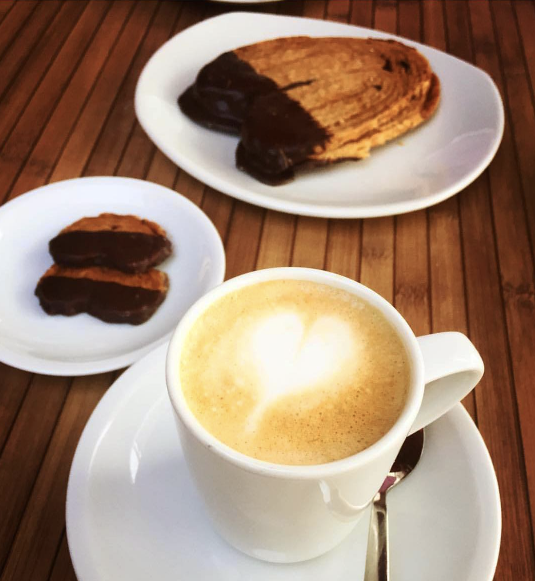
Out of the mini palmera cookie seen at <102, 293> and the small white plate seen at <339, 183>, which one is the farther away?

the small white plate

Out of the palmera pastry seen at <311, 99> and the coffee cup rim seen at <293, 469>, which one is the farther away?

the palmera pastry

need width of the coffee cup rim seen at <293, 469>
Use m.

about 0.083 m

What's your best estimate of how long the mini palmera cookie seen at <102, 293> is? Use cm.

about 5.6 cm

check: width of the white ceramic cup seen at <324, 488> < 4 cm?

no

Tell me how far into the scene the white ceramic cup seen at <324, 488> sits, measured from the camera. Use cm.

about 28.9 cm

